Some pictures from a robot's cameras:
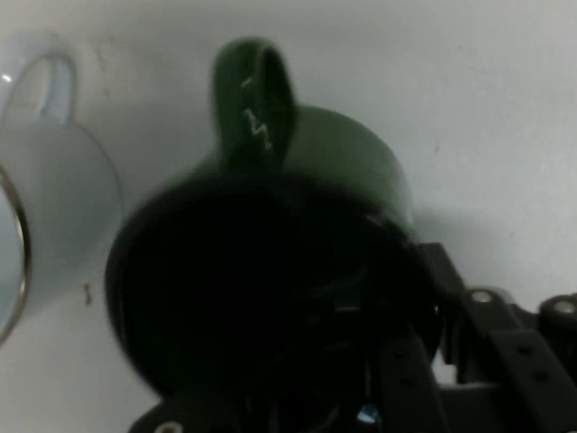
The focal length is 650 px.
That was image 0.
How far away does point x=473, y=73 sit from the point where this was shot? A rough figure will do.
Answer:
22 cm
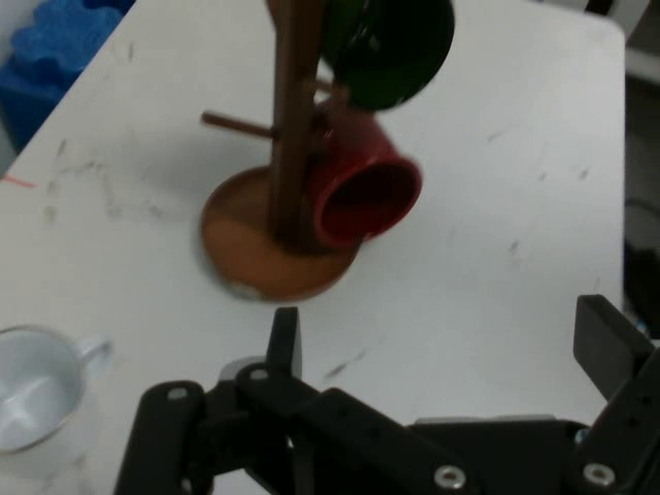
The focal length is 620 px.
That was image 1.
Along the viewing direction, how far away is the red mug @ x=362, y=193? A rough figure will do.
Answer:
55 cm
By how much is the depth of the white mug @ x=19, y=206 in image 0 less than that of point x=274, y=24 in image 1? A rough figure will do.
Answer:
23 cm
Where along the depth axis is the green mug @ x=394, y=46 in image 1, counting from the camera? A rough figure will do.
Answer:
41 cm
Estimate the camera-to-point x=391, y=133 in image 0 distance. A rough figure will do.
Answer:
23 cm
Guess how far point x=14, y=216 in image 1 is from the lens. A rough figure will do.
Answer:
55 cm
